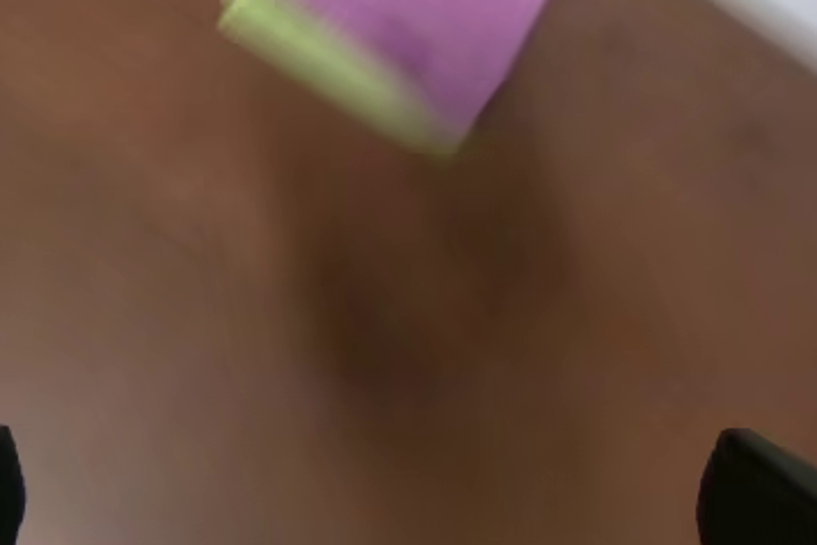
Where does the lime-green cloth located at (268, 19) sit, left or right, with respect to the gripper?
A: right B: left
B
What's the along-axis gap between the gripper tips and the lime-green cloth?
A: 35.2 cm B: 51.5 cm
A
